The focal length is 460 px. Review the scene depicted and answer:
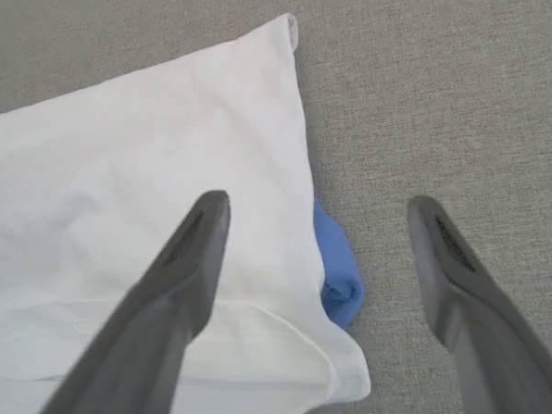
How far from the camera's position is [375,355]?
0.20m

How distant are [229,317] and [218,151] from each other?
79mm

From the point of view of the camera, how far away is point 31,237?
254mm

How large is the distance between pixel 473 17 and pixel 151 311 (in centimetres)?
22.6

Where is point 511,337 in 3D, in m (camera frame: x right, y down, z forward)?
(0.036, 0.020, 0.069)

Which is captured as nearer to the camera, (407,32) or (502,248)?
(502,248)

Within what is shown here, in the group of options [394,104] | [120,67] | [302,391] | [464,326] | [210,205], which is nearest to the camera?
[464,326]

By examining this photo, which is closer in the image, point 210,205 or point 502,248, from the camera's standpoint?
point 210,205

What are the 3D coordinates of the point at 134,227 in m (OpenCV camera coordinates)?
(-0.068, 0.010, 0.229)

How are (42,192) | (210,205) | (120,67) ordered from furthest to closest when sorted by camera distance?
(120,67)
(42,192)
(210,205)

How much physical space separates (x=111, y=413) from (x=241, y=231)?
0.14 meters

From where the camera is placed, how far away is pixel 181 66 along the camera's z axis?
0.27 meters

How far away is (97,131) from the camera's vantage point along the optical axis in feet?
0.89

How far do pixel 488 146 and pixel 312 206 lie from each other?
0.09 m

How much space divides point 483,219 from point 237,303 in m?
0.11

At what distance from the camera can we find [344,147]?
228 mm

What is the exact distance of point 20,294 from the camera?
10.02 inches

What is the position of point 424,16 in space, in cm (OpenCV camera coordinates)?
(8.2, -10.4, 23.7)

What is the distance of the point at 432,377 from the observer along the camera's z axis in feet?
0.61

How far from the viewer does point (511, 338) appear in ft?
0.23

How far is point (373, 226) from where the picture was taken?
21.0cm

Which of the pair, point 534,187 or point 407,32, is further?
point 407,32

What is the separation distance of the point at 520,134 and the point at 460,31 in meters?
0.07
